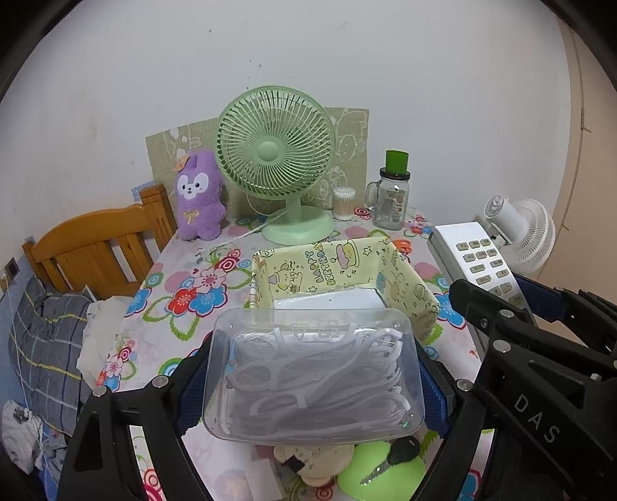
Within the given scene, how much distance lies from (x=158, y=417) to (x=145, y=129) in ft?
2.27

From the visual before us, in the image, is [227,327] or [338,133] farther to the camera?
[338,133]

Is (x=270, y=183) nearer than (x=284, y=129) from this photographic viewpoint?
No

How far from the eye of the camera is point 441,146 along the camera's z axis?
0.56m

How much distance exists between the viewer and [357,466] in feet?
0.57

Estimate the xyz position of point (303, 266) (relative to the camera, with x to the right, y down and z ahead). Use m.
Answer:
(-0.010, -0.003, 0.337)

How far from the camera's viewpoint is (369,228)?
55.6 cm

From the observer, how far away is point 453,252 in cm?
12.2

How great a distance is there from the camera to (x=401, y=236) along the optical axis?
0.53 metres

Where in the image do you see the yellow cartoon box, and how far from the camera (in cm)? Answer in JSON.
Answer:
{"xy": [339, 265], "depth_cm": 34.7}

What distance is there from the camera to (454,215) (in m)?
0.71

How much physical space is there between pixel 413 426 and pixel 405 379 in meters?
0.02

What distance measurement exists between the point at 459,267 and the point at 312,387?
103 millimetres

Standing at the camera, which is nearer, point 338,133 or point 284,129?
point 284,129

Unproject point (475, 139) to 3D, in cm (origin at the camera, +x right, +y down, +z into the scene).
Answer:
(53.1, -41.9, 53.9)

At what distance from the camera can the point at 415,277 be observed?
10.42 inches

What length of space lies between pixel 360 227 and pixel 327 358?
0.50 metres

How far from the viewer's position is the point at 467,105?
47.0cm
